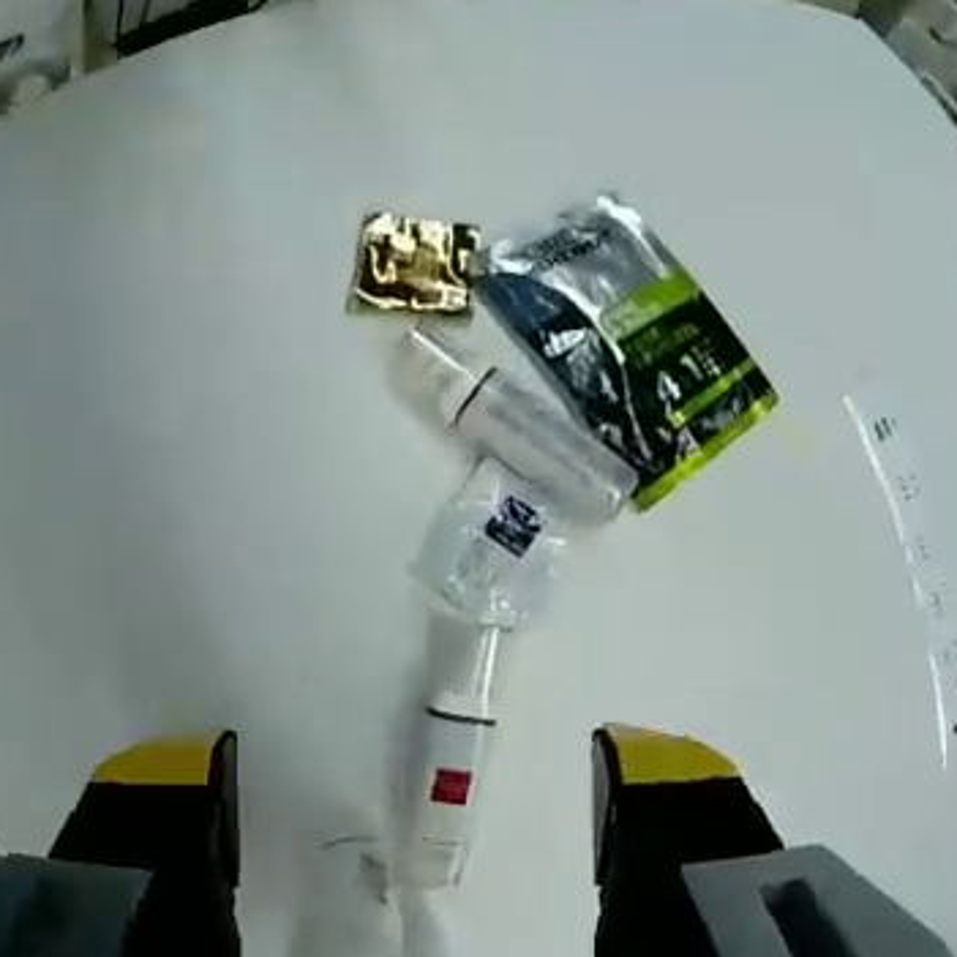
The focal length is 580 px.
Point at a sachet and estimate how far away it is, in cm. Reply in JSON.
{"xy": [494, 552], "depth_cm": 26.0}
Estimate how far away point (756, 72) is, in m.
0.357
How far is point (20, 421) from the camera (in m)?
0.266
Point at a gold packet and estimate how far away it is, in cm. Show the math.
Position in the image: (418, 265)
Endpoints: (355, 258), (469, 269)
Span in pixels = sqrt((469 - 355)^2 + (269 - 258)^2) = 115 px
True span: about 6.1 cm
Depth = focal length * true span / span in pixels = 580 * 6.1 / 115 = 30.8 cm
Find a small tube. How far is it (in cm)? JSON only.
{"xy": [448, 783], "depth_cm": 21.1}
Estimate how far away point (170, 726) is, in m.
0.238
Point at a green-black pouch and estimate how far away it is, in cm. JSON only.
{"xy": [633, 361], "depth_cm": 28.0}
